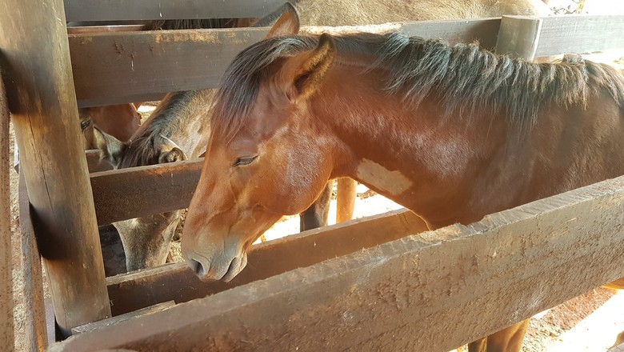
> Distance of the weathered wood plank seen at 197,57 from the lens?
149.5 cm
